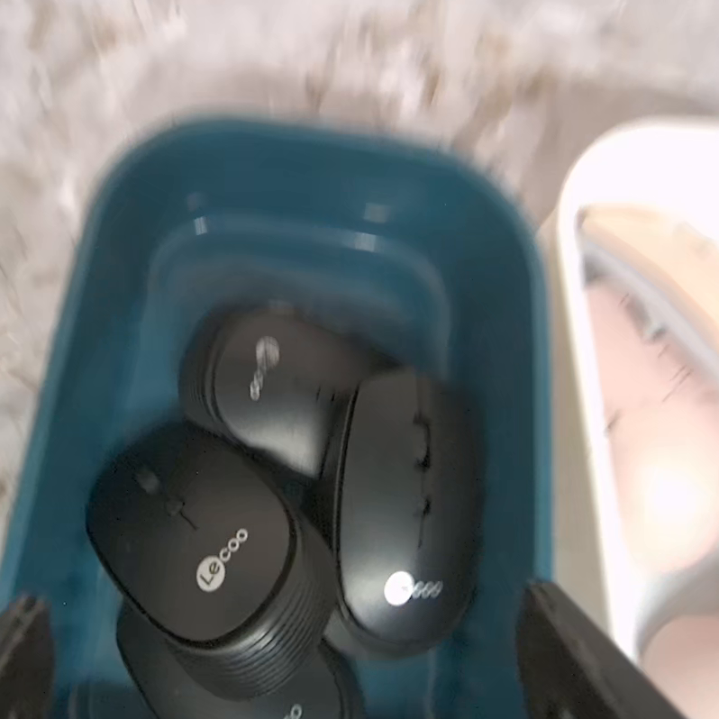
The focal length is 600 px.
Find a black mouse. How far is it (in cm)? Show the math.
Location: (213, 555)
Endpoints: (124, 450), (303, 662)
Apparent span = √((303 - 124)² + (662 - 450)²) = 277 px
Physical span ≈ 9.1 cm
Distance from the camera = focal length · physical span / apparent span = 600 · 9.1 / 277 = 19.7 cm
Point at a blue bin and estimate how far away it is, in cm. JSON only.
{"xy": [358, 228], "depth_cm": 26.9}
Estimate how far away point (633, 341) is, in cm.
23.5
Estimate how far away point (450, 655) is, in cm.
22.4
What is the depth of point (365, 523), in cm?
20.4
